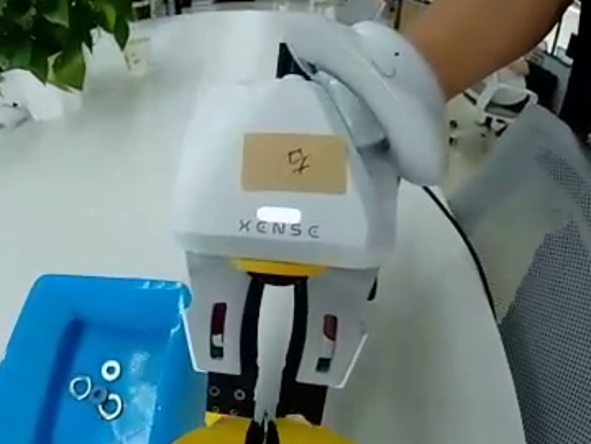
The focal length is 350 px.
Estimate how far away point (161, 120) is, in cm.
48.5
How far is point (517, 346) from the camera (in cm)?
25.3
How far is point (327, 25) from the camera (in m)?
0.079
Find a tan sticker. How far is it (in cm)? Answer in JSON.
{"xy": [279, 161], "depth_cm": 8.3}
